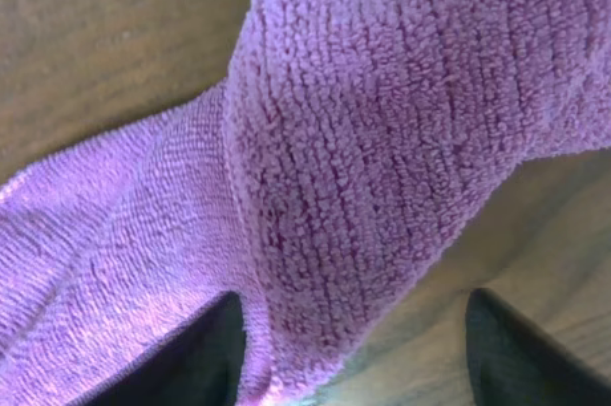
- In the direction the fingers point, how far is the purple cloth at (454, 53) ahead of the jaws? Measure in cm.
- 3.2 cm.
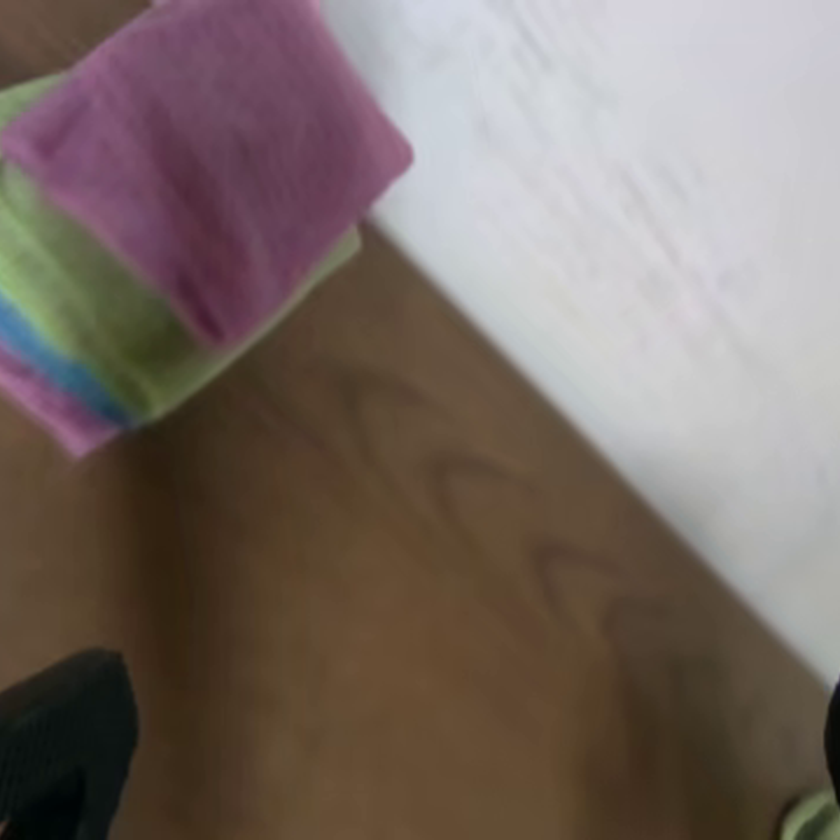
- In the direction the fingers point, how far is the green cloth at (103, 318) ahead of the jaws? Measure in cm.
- 20.4 cm.
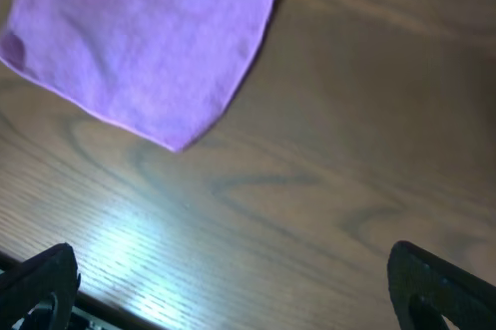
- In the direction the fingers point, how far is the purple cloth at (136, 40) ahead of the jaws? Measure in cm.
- 32.2 cm.
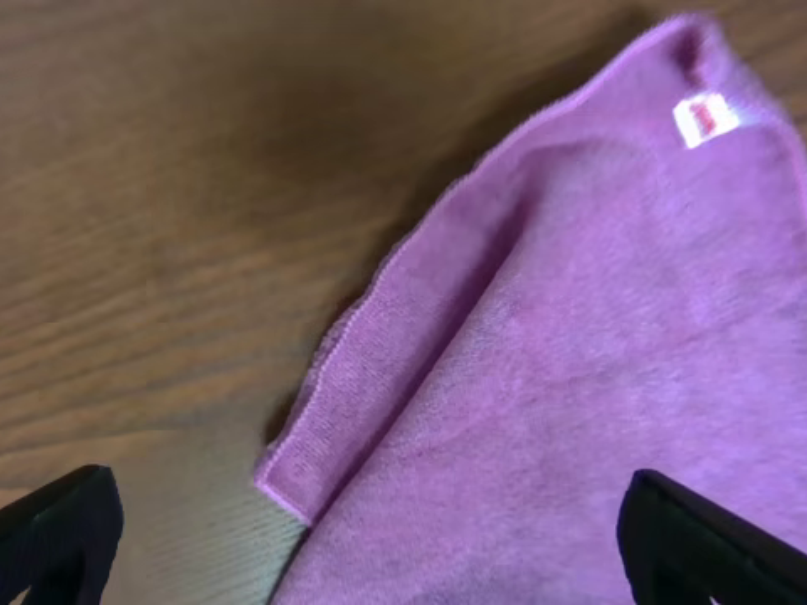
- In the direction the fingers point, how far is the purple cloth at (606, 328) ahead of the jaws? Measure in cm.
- 15.0 cm.
